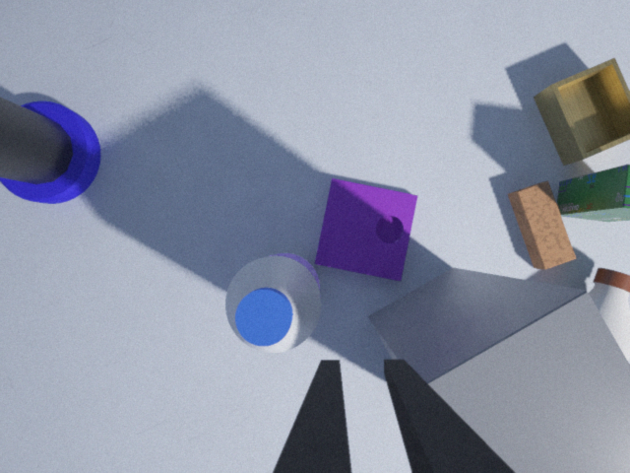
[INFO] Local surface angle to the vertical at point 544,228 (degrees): 90
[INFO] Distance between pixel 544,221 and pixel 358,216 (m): 0.161
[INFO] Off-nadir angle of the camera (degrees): 1
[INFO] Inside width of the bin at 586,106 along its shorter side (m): 0.051
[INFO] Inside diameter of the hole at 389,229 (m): 0.025
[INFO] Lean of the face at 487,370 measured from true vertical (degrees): 90
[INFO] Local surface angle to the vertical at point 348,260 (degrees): 90
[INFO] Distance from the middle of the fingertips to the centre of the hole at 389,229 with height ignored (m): 0.071
